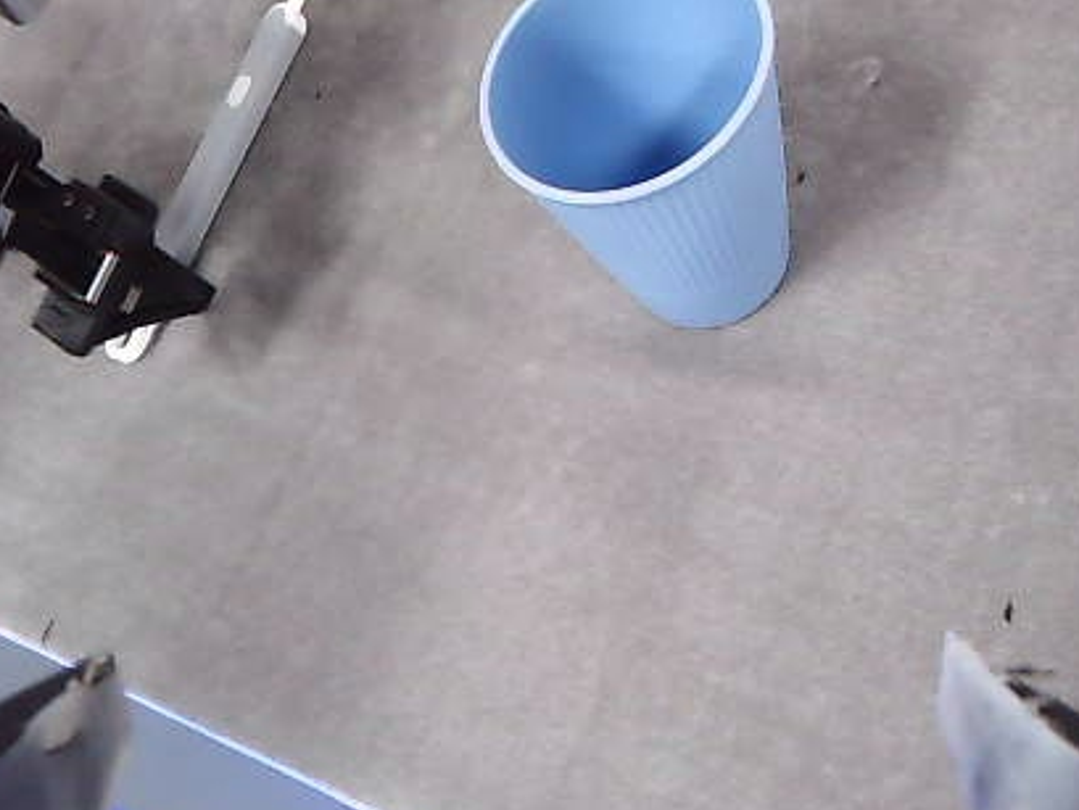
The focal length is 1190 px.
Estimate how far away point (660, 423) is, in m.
0.402
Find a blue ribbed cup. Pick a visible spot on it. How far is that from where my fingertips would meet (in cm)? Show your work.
Where the fingertips would meet: at (544, 687), depth ≈ 13.4 cm
Blue ribbed cup: at (626, 98), depth ≈ 38.0 cm
Ahead = object depth - fingertip depth = 38.0 - 13.4 = 24.6 cm
Right of the fingertips ≈ 2.6 cm
Down from the fingertips ≈ -14.1 cm
Total distance = √(ahead² + right² + down²) = √(24.6² + 2.6² + (-14.1)²) = 28.5 cm
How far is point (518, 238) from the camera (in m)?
0.448
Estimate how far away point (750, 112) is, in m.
0.302
